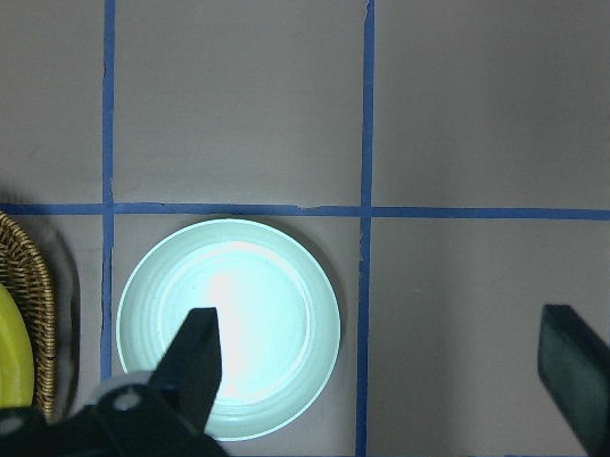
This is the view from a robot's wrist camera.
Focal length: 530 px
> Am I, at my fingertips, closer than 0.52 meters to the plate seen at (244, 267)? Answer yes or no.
yes
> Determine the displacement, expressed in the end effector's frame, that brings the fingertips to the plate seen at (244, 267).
left 0.107 meters, down 0.095 meters, forward 0.313 meters
